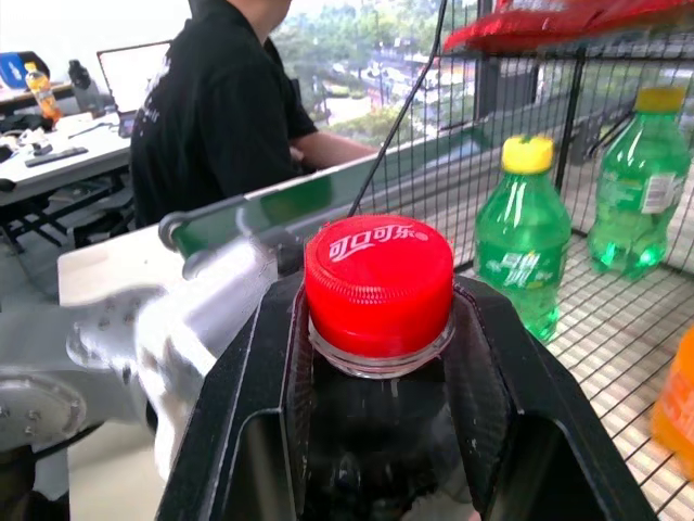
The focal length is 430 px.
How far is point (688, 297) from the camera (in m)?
0.338
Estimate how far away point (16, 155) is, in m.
1.287
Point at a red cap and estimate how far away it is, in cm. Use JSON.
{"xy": [377, 282], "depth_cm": 7.3}
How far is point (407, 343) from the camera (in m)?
0.076
